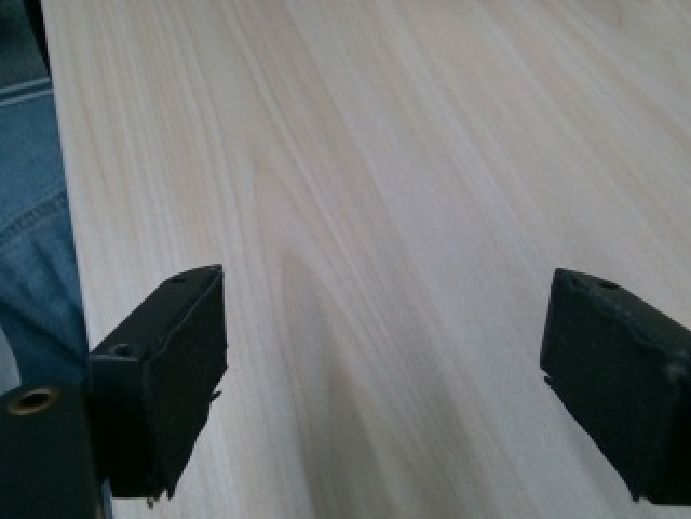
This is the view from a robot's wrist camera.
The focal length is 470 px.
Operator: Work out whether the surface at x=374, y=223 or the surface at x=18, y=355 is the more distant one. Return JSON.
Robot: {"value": "surface at x=18, y=355"}
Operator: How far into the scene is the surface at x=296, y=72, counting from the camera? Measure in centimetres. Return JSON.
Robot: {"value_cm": 19.6}
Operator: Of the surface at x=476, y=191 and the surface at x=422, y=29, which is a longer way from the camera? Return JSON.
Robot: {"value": "surface at x=422, y=29"}
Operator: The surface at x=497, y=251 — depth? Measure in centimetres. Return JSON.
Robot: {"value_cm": 15.7}
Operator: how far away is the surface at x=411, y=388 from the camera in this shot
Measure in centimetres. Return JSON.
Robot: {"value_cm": 13.8}
